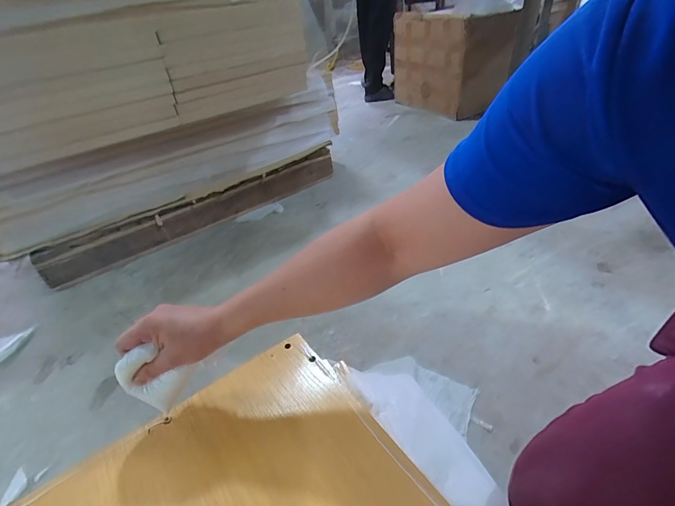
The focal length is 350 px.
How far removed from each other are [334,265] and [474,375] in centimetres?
46.8

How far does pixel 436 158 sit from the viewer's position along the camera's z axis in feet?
4.794

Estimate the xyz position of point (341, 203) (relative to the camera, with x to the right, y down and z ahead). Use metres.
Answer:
(0.014, -0.172, 1.245)

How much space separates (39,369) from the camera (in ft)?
2.609

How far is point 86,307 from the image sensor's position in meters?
0.954

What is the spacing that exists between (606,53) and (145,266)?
1125mm

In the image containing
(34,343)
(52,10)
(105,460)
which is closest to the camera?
(105,460)

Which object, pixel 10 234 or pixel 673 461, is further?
pixel 10 234

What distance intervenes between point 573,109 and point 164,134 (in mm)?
1083

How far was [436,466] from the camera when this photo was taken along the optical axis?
1.399ft

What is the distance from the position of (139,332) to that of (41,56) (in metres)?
0.654

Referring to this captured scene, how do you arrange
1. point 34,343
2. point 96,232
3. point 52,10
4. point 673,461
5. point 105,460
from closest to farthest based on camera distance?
point 673,461, point 105,460, point 52,10, point 34,343, point 96,232

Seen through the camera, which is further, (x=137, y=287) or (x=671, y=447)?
(x=137, y=287)

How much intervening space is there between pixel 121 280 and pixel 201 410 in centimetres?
73.2

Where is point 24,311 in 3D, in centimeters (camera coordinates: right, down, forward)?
(-85.9, 16.2, 97.4)

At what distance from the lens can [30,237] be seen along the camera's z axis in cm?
95.3

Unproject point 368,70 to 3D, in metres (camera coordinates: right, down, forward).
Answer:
(0.183, -1.090, 2.118)

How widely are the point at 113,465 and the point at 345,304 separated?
319mm

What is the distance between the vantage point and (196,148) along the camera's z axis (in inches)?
43.50

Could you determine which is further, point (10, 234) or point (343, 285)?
point (10, 234)

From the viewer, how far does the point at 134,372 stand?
0.386m

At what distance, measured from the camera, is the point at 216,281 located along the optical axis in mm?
983

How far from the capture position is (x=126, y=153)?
3.166 feet
